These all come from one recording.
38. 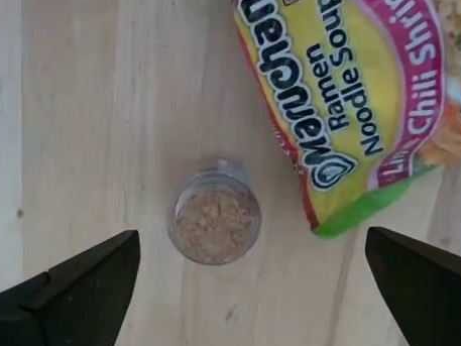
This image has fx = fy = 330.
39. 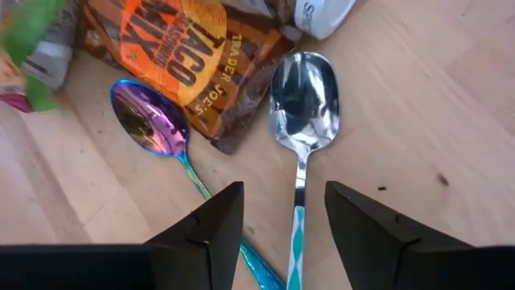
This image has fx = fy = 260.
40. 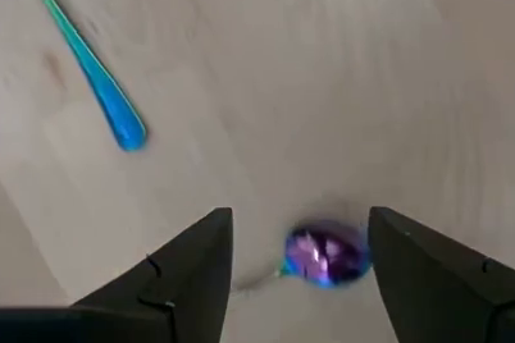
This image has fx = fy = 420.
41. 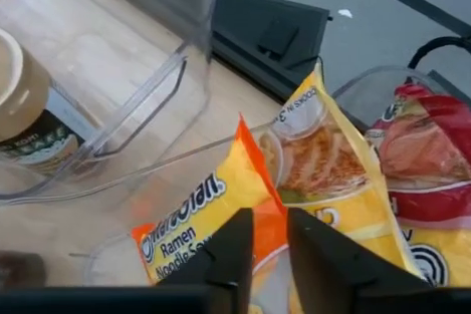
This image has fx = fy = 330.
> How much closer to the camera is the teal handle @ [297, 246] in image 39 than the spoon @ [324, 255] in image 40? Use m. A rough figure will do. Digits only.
0.03
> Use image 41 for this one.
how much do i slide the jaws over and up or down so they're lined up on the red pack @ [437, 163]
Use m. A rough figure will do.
0.08 to the right; 0.01 up
